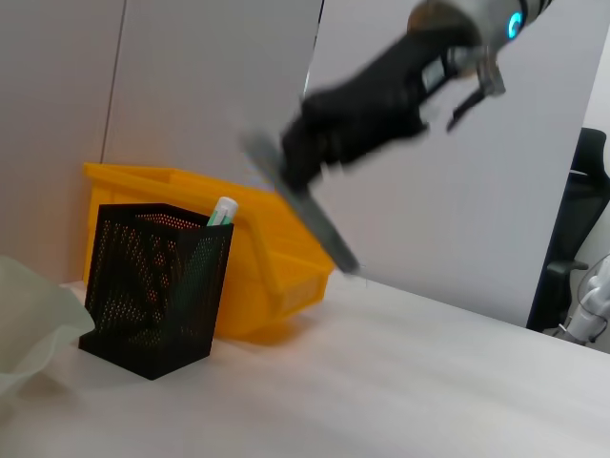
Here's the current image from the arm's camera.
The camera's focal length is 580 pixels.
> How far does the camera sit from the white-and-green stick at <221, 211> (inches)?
By my estimate, the white-and-green stick at <221, 211> is 17.4 in from the camera.
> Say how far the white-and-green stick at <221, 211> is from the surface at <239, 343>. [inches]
Measured in 3D, the distance from the white-and-green stick at <221, 211> to the surface at <239, 343> is 5.3 in.
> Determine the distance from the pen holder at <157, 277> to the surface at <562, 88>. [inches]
The actual distance between the pen holder at <157, 277> and the surface at <562, 88> is close to 25.6 in.
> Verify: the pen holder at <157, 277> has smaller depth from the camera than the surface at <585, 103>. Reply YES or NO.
YES
